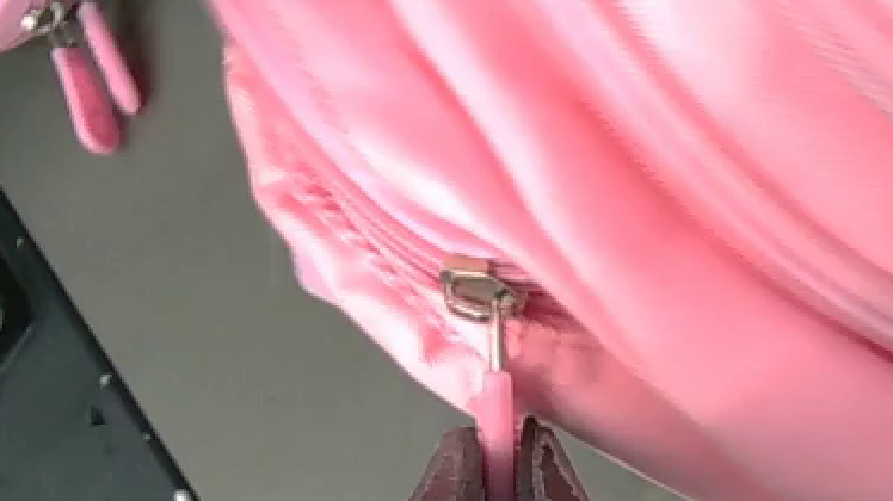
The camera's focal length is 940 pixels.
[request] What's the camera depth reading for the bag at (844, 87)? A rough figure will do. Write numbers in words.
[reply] five inches
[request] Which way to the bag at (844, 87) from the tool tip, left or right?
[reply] right
